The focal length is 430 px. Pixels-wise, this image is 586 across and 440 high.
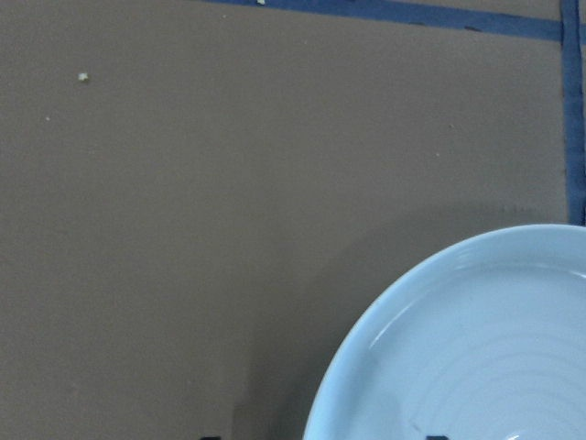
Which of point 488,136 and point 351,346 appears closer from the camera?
point 351,346

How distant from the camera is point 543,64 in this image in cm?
18.7

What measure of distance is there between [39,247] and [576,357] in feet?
0.690

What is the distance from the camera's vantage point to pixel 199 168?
0.551ft

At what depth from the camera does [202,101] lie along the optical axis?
0.171m

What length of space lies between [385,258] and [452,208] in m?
0.036

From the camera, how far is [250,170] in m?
0.170

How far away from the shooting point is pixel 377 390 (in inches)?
6.17

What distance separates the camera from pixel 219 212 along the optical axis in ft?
0.546

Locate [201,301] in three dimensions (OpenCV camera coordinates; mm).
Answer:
(-35, 30, 162)

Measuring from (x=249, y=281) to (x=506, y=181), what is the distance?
4.53 inches

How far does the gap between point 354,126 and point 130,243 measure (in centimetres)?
10.0

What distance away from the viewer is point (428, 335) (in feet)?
0.527

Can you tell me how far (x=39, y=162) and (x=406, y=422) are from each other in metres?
0.169

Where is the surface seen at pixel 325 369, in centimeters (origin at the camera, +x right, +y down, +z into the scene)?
(1.2, 5.6, 16.3)

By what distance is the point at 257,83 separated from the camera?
174 millimetres

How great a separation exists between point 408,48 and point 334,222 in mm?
82

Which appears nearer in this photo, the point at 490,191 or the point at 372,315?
the point at 372,315

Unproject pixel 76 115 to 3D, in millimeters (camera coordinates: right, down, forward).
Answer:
(-84, -41, 166)

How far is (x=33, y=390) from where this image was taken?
0.501 feet
